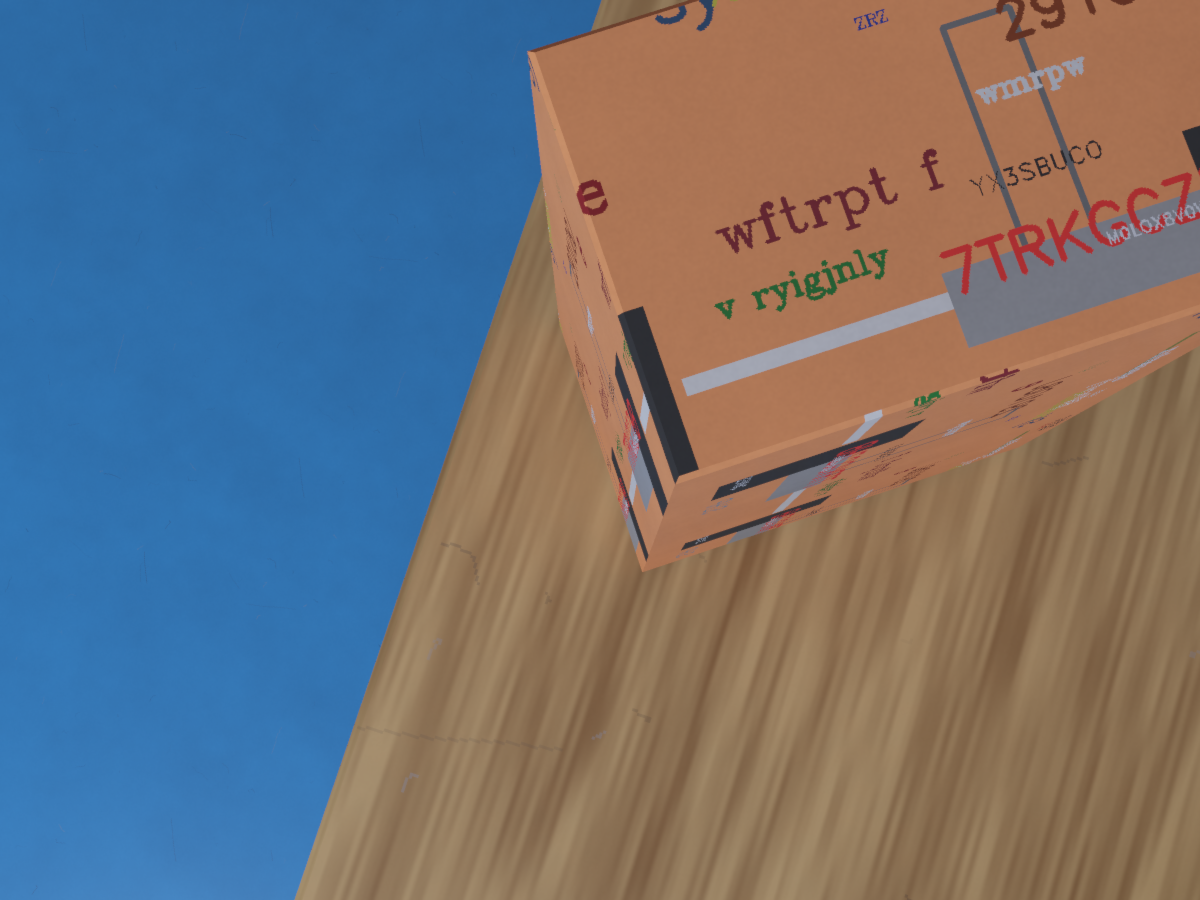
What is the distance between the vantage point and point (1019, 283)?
0.206 meters

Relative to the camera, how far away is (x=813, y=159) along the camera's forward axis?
209 mm

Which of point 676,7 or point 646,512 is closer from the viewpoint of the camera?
point 676,7

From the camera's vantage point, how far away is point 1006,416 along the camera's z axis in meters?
0.271

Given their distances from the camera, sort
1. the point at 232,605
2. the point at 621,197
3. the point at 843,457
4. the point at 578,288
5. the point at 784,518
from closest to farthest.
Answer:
the point at 621,197, the point at 843,457, the point at 578,288, the point at 784,518, the point at 232,605

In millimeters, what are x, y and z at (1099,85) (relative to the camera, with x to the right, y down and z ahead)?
(66, -48, 210)

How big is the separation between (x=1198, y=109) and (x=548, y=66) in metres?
0.086

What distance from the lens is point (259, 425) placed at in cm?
117.2

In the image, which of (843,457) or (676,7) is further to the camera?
(843,457)

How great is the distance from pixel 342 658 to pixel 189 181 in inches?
14.88

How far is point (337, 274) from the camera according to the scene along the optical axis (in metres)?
1.188

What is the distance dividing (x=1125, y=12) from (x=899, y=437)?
0.069 metres

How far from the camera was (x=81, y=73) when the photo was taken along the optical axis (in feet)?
3.974

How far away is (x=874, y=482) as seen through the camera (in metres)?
0.325

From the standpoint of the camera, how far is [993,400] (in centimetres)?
23.4

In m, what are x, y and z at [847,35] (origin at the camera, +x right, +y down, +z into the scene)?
(0.033, -0.055, 0.211)

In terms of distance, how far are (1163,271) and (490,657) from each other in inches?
7.83
